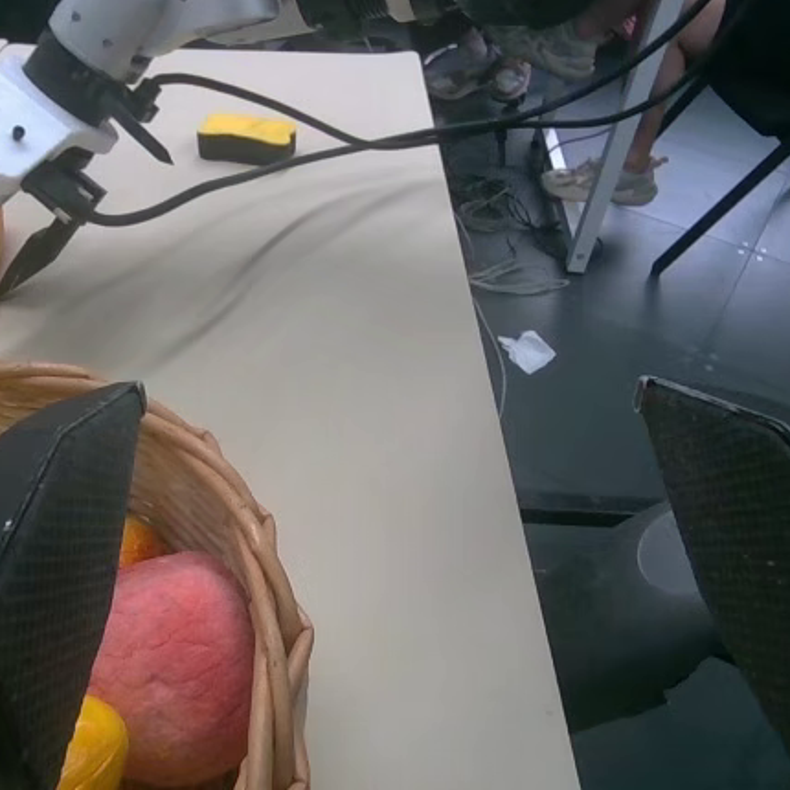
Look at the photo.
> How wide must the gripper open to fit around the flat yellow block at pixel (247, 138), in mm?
34 millimeters
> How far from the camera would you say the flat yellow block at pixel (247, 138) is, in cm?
49.6 centimeters
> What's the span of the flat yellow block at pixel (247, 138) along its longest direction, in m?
0.068 meters
